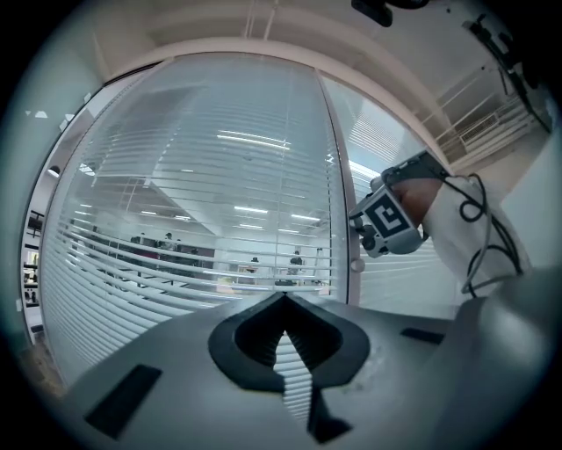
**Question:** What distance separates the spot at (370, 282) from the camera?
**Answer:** That's 29.4 cm.

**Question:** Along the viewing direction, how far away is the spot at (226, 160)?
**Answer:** I'd say 27.4 cm.

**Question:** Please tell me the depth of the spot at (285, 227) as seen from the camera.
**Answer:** Maybe 27.4 cm.

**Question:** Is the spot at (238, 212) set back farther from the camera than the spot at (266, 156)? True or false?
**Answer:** False.

